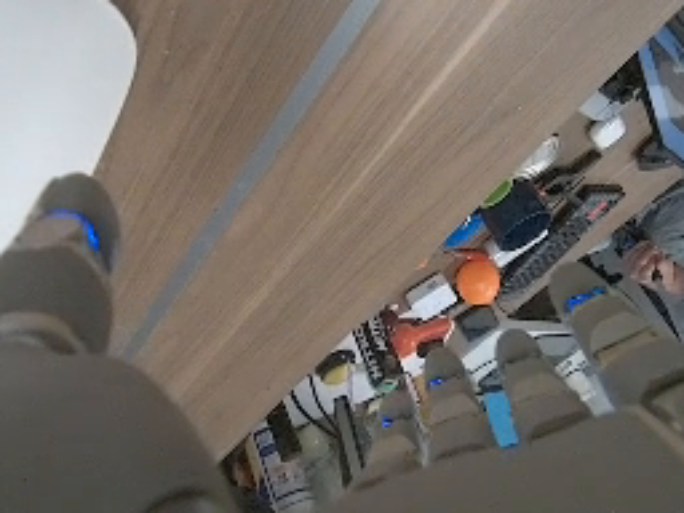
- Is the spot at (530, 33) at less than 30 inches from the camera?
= yes
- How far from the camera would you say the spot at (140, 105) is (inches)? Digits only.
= 13.9
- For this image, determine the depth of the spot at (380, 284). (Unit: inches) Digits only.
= 25.8
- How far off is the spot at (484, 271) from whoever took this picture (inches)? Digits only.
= 41.3
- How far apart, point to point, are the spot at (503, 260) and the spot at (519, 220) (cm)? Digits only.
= 23.9
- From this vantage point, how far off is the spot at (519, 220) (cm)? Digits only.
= 80.9
